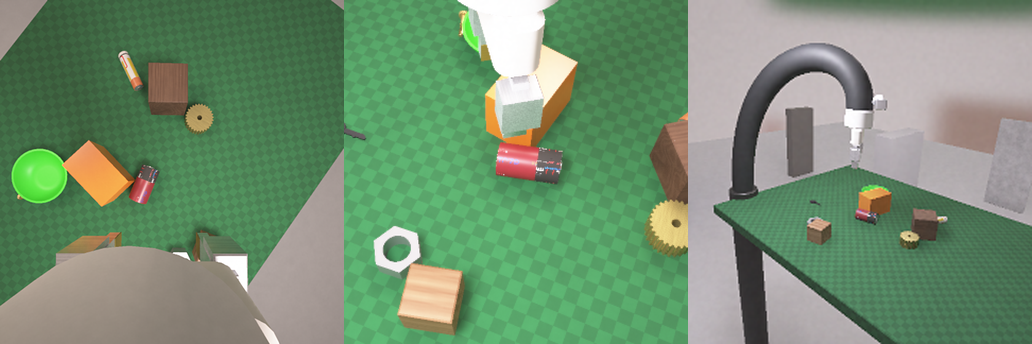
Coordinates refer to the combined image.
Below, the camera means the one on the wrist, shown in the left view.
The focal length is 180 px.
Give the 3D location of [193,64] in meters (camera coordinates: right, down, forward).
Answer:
(0.039, -0.201, 0.327)

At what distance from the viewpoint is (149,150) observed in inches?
12.69

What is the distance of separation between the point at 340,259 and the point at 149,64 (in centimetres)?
170.8

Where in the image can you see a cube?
(168, 88)

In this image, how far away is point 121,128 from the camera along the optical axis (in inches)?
12.64

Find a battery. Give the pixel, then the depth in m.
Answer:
(143, 184), 0.288 m

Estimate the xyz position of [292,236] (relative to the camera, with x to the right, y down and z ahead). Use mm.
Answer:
(828, 445, 1204)

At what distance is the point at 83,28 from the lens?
1.053 ft

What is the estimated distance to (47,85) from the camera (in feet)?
1.04

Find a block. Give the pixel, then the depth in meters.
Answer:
(98,172), 0.258 meters

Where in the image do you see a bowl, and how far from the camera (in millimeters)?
(39, 175), 311 millimeters

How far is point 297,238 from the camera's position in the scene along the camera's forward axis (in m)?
1.21

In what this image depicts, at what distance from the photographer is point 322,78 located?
13.20 inches

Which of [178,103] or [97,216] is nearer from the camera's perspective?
[178,103]

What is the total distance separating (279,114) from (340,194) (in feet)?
4.39

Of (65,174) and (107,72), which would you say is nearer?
(65,174)

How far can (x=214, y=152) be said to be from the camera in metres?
0.33

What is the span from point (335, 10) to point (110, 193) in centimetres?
53.7

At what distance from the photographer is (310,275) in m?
1.21

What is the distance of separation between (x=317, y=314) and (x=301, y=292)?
18.6 cm

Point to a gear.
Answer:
[200,115]

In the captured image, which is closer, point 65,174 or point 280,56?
point 65,174
